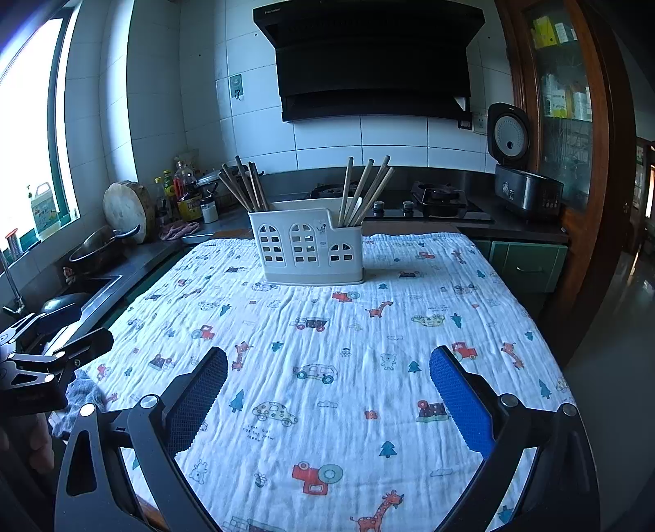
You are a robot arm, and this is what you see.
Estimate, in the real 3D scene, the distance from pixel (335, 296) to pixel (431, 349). 18.5 centimetres
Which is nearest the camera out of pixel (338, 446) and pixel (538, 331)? pixel (338, 446)
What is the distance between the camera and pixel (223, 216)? 103.4 centimetres
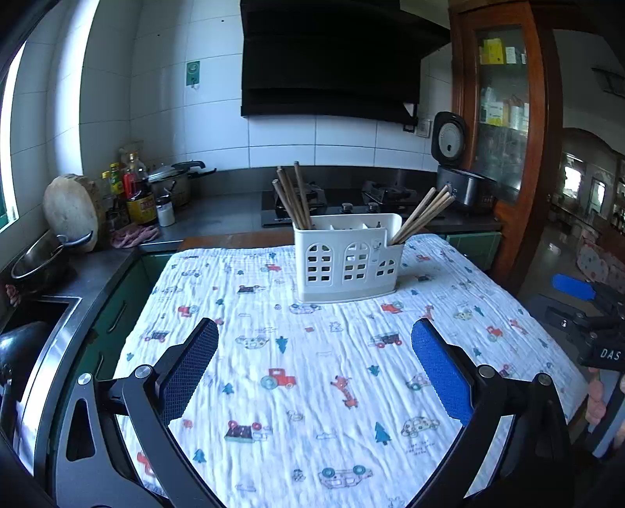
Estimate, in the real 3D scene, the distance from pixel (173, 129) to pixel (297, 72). 65.3 centimetres
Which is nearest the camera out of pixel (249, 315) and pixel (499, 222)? pixel (249, 315)
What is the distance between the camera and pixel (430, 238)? 68.1 centimetres
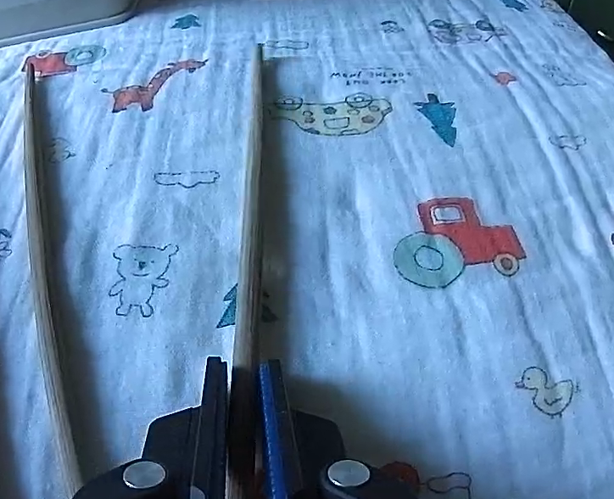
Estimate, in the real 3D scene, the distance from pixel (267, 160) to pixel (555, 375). 11.8 centimetres
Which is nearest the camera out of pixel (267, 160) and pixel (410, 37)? pixel (267, 160)
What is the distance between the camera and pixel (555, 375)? 13.4 centimetres
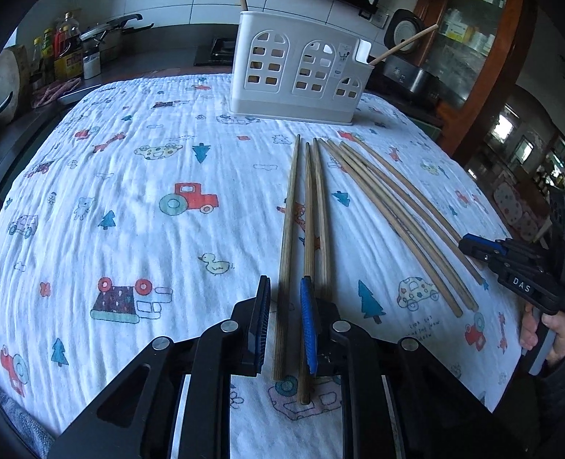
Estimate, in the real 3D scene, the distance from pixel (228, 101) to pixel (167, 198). 21.2 centimetres
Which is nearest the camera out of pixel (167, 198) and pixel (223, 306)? pixel (223, 306)
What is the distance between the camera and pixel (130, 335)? 9.4 centimetres
